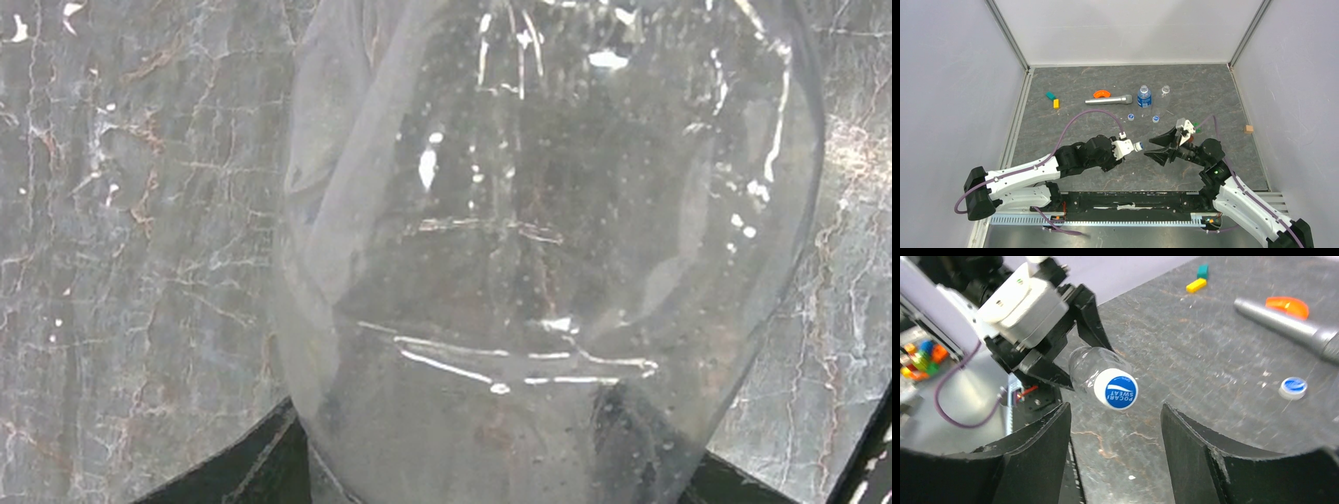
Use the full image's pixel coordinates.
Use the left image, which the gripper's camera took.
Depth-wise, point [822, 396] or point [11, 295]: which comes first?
point [822, 396]
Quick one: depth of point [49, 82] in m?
about 0.311 m
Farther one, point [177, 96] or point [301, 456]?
point [177, 96]
